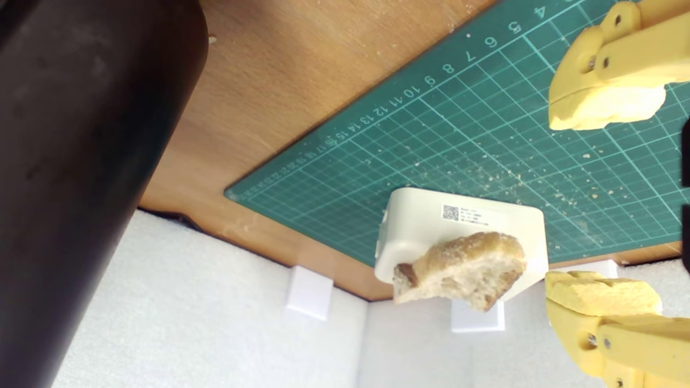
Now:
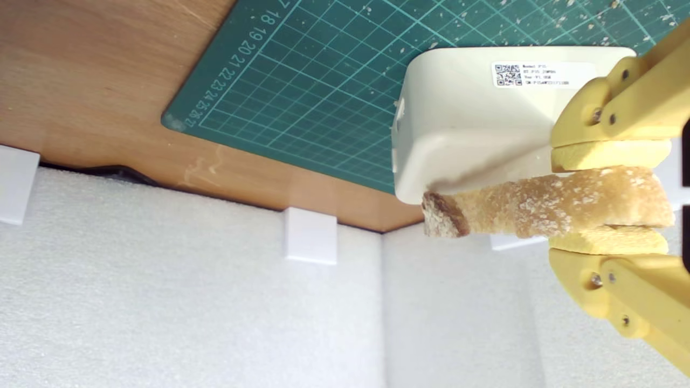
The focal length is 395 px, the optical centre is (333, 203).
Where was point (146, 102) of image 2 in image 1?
[218, 180]
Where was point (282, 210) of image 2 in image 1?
[291, 267]
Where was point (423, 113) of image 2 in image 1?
[394, 226]
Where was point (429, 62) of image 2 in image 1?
[403, 195]
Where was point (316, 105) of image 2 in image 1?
[330, 202]
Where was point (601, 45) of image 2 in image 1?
[516, 203]
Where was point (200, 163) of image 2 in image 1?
[239, 222]
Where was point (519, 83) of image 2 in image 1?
[457, 219]
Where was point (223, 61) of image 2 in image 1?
[276, 169]
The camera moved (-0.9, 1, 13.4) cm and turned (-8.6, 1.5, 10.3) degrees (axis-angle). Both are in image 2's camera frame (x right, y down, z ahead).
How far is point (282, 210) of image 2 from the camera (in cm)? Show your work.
Match in image 1: (291, 267)
Lens distortion: small
Without the rotation = (291, 267) rotated by (8.6, -1.5, -10.3) degrees = (288, 215)
Parallax in x = 288 - 282 = 6 px, too small to triangulate
Depth ≈ 52.9 cm
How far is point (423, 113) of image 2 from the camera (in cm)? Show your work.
Match in image 1: (394, 226)
Lens distortion: small
Without the rotation = (394, 226) rotated by (8.6, -1.5, -10.3) degrees = (382, 157)
Parallax in y = 157 - 113 = 44 px
Pixels from centre = 157 - 203 = -46 px
Depth = (focal length · move down - pixels from centre · move ahead) / parallax = (395 · 1 - (-46) · 13.4) / 44 = (395 - (-616.4)) / 44 = 1011.4 / 44 = 23.0 cm
